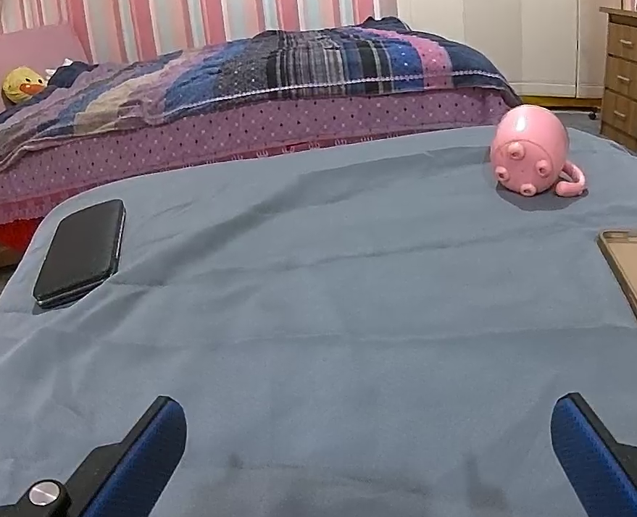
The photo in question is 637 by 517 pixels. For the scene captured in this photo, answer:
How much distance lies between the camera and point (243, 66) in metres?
1.254

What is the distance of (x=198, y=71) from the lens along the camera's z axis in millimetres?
1324

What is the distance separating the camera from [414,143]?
505 millimetres

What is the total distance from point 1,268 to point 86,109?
0.764 meters

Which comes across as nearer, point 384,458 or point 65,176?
point 384,458

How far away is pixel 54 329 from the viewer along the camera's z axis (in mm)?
284

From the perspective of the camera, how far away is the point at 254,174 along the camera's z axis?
485 mm

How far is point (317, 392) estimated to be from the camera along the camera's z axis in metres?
0.225

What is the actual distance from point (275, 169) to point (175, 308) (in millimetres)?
236

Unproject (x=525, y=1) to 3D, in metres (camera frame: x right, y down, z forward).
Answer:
(1.211, -1.594, 2.187)

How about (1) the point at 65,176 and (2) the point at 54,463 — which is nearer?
(2) the point at 54,463

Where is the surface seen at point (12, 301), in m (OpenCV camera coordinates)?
(-0.285, 0.036, 0.343)

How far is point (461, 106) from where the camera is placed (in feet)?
3.926

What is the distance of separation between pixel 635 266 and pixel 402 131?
3.425ft

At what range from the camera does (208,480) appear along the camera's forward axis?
0.613 ft

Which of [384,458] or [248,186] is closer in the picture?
[384,458]

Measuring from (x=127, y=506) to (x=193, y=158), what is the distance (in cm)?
128.3
